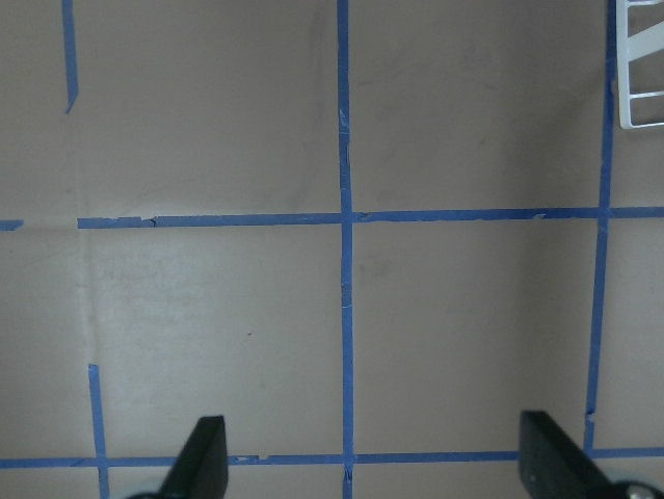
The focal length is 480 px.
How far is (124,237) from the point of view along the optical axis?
452 mm

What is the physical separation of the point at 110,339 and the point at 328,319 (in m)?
0.211

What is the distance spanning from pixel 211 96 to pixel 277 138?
70mm

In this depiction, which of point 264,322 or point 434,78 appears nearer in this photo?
point 434,78

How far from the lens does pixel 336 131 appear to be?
1.429 ft

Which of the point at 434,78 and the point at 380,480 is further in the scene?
the point at 380,480

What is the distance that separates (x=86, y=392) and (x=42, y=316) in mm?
85

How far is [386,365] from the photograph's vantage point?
46.6 centimetres

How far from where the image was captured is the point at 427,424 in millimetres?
474

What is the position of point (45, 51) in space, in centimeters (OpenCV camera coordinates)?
(-25.7, -17.7, 42.8)

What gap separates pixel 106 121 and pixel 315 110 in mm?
190

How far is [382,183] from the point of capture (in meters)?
0.442

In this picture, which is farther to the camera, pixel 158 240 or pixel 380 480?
pixel 380 480

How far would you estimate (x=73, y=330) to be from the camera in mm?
465

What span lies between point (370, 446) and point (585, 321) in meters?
0.242

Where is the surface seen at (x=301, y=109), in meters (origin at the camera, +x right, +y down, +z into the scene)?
(-0.027, -0.126, 0.433)

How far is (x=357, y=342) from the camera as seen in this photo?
46.3 centimetres

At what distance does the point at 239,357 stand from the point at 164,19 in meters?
0.316

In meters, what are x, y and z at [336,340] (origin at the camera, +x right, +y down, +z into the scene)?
(0.004, 0.088, 0.463)

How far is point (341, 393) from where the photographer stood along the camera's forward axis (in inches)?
18.53

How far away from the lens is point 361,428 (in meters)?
0.476
